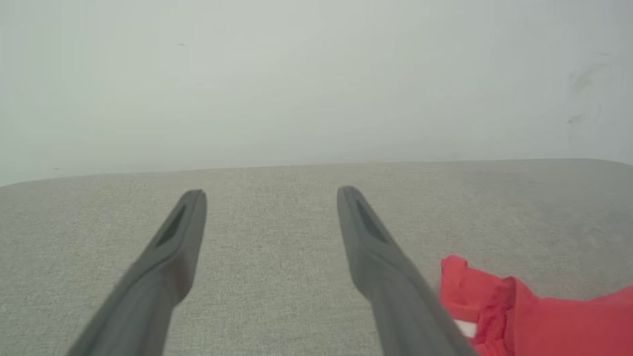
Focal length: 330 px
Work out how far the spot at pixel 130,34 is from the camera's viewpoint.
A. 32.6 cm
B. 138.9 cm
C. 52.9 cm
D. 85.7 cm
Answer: C. 52.9 cm
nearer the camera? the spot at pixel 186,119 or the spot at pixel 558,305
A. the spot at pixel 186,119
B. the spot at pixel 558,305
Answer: B. the spot at pixel 558,305
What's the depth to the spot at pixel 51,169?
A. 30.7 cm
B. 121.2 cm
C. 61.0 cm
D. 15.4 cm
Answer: C. 61.0 cm
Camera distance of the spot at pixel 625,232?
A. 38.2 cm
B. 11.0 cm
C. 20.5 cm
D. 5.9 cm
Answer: A. 38.2 cm
